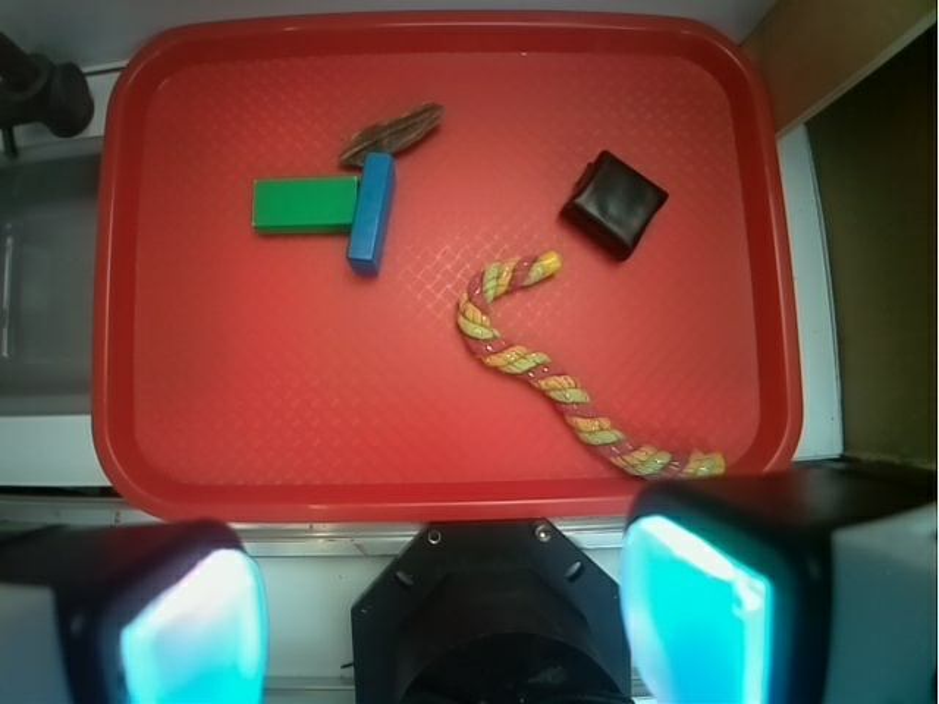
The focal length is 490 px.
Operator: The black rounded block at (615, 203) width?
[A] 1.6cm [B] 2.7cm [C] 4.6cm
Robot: C
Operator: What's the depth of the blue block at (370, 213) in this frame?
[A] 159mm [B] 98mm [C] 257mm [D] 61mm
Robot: C
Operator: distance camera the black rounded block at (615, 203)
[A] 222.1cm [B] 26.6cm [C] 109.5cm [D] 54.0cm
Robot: B
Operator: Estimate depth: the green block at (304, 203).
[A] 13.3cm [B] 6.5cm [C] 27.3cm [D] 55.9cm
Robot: C
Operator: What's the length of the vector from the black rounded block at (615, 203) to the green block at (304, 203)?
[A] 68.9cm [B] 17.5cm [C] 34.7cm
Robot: B
